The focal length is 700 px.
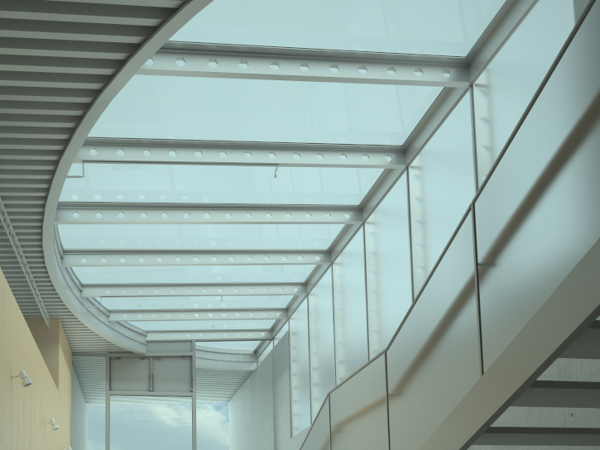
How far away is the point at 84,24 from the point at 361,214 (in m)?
5.71

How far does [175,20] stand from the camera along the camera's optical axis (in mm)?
6270

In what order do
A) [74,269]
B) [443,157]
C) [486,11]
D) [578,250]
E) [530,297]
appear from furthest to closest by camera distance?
[74,269] → [443,157] → [486,11] → [530,297] → [578,250]

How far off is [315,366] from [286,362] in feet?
7.84

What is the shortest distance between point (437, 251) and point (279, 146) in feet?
7.70

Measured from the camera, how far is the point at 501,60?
758 cm

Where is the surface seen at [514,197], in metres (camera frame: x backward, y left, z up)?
(-3.75, -1.06, 0.12)

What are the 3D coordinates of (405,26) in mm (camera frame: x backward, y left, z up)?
(-7578, -971, 1740)

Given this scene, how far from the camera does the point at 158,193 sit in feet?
33.3

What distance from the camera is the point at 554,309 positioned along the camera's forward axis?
3201 mm

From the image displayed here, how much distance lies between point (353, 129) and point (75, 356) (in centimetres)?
975

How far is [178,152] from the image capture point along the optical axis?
355 inches

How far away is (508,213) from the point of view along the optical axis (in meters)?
3.78

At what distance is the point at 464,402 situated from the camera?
3880 mm

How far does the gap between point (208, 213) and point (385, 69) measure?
3.69 metres

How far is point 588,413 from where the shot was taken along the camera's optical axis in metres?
5.23

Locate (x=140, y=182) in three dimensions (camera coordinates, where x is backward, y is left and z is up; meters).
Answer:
(-9.81, 2.08, 0.52)

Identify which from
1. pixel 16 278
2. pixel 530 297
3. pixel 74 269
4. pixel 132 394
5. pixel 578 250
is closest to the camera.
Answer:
pixel 578 250

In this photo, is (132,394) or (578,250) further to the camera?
(132,394)

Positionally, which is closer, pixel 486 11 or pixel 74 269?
pixel 486 11

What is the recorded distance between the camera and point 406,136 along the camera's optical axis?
946 centimetres

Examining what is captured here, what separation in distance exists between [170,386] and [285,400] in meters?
2.88

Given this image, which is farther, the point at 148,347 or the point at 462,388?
the point at 148,347
